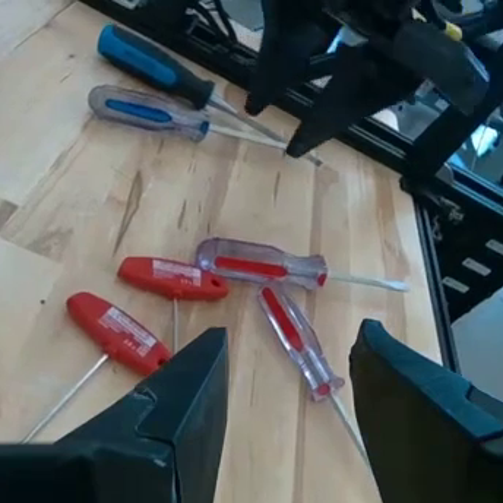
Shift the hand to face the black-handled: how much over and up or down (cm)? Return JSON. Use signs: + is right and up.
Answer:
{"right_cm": -12.3, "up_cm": 9.8}
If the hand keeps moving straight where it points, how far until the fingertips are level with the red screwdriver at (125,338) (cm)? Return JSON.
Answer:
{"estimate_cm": 14.8}
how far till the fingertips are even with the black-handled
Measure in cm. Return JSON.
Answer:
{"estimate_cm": 40.3}
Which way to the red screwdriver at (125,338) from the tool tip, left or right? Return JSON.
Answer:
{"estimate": "left"}
